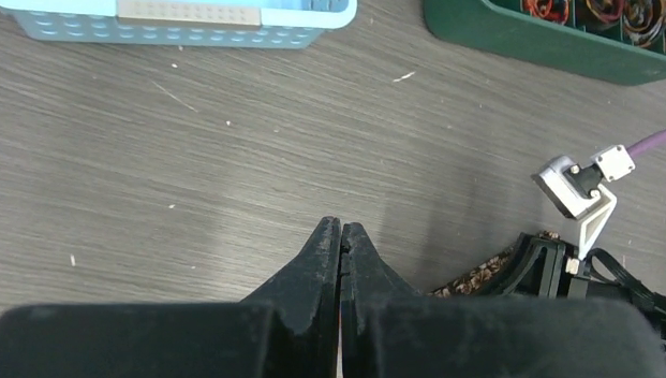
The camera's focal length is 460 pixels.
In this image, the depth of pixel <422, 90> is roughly 40.7 centimeters.
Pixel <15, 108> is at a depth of 29.9 centimeters.
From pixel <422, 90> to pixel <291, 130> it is 12.7 centimeters.
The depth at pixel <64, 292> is 30.1 centimeters.
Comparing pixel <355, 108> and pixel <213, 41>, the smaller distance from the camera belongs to pixel <213, 41>.
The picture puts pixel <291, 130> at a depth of 36.2 centimeters.
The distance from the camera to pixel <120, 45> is 32.3 centimeters.
